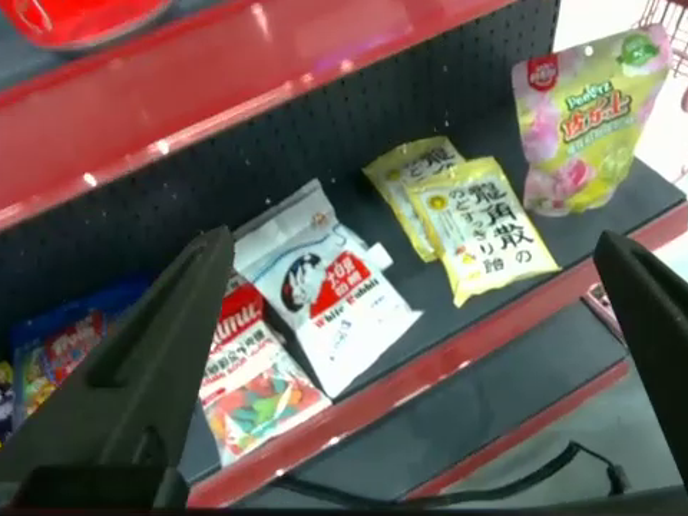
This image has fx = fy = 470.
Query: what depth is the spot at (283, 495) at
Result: roughly 82.6 cm
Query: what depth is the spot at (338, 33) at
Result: roughly 19.4 cm
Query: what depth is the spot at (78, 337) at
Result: roughly 57.7 cm
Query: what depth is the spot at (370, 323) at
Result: roughly 52.2 cm
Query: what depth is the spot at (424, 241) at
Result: roughly 58.1 cm
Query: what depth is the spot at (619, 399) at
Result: roughly 89.6 cm
